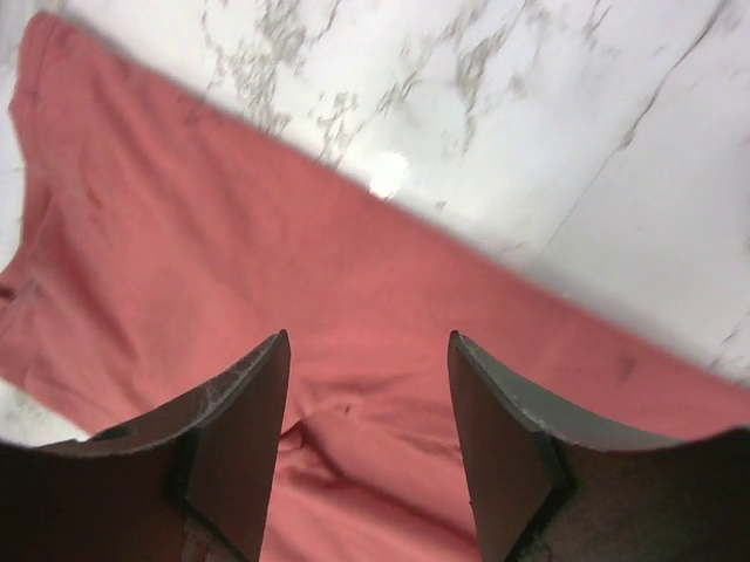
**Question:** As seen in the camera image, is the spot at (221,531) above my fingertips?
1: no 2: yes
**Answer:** 1: no

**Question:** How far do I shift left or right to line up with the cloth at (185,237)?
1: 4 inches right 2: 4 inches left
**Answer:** 2: 4 inches left

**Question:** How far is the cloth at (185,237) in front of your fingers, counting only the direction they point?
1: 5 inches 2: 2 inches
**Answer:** 1: 5 inches

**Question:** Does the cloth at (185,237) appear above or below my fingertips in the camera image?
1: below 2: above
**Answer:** 2: above

